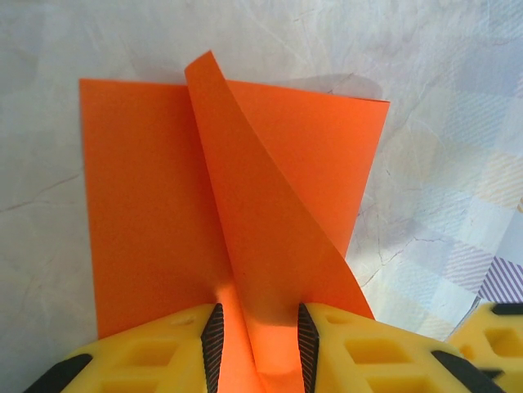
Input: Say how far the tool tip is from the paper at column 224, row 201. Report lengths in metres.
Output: ~0.04 metres
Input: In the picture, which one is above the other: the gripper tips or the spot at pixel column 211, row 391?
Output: the gripper tips
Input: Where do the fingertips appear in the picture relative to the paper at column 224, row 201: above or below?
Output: below
